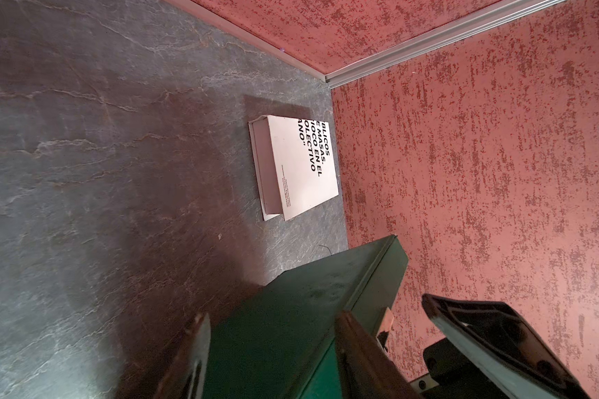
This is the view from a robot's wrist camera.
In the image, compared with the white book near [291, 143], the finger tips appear lower.
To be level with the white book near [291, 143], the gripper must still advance 33 cm.
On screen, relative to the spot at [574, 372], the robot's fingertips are higher.
